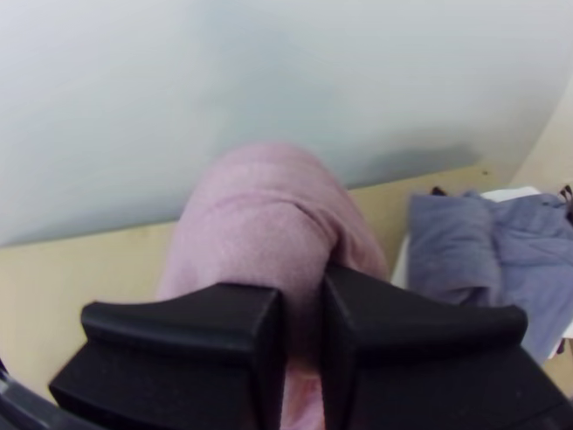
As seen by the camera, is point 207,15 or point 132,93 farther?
point 132,93

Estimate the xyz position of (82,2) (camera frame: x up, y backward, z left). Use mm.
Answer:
(202, -188, 210)

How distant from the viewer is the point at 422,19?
0.913ft

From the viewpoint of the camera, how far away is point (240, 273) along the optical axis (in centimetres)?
8.0

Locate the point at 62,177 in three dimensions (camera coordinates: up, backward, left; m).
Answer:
(0.049, -0.380, 0.361)

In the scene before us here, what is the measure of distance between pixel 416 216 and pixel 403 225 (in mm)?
81

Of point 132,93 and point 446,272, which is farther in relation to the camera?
point 132,93

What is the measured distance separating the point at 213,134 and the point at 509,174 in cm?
75.9

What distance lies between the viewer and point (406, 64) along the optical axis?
33.6 cm

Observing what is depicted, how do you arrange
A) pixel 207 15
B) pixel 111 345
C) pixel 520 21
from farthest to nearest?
pixel 520 21, pixel 207 15, pixel 111 345

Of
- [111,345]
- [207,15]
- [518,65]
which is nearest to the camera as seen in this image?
[111,345]

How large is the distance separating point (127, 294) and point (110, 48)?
33.8 centimetres

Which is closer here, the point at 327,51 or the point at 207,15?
the point at 207,15

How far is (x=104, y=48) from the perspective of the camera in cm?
24.1

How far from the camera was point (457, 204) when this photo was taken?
300 mm

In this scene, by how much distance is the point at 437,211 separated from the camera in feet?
1.025

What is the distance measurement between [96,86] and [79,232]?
0.346m

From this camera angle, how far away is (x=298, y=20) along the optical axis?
26.8 centimetres

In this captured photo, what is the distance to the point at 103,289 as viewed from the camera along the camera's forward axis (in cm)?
40.8

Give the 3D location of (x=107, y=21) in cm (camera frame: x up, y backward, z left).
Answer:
(18.9, -21.7, 18.8)

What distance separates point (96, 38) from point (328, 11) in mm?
254

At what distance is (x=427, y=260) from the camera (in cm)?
28.2

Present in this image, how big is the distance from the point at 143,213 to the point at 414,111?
0.484 meters
